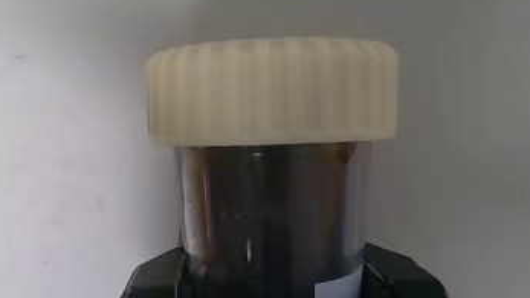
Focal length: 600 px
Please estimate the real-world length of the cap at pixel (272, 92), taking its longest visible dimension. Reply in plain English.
around 3.4 centimetres

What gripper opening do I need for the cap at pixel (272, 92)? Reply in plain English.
About 1.2 centimetres.

